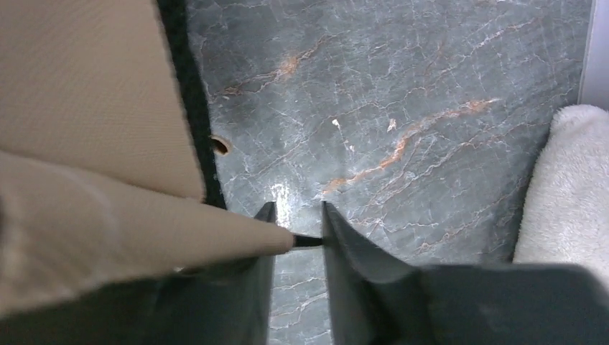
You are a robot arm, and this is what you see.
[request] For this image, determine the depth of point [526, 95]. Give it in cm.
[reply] I'd say 27.2 centimeters.
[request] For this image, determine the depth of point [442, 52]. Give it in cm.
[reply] Around 24.9 centimeters.
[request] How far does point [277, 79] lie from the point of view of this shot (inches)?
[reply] Its depth is about 9.1 inches.
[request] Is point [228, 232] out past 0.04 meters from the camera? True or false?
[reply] True
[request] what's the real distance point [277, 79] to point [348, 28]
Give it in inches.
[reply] About 2.6 inches.
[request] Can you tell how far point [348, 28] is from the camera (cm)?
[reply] 23.2 centimeters, roughly.
